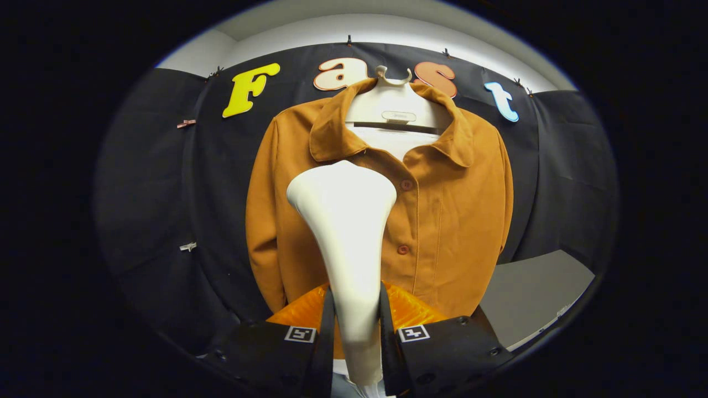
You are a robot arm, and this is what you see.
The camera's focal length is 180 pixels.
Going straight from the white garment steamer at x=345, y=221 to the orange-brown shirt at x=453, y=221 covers 17.7cm.
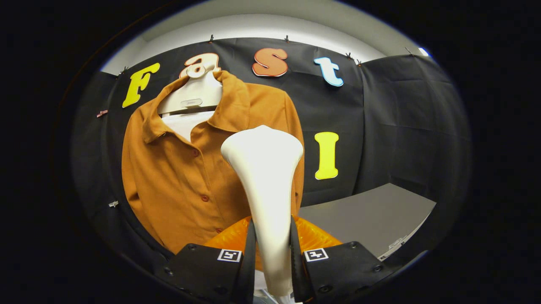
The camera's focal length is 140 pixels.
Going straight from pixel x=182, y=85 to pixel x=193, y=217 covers 33.0cm.
